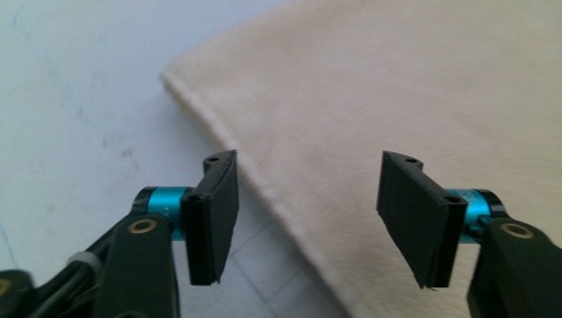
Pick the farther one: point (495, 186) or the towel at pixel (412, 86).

The towel at pixel (412, 86).

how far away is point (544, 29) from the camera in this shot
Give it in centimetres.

20.1 cm.

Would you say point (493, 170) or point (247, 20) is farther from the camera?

Point (247, 20).

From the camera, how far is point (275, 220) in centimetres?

13.1 cm.

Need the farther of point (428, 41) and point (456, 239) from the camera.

Point (428, 41).

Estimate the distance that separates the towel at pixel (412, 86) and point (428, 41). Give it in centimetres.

4.7 cm.

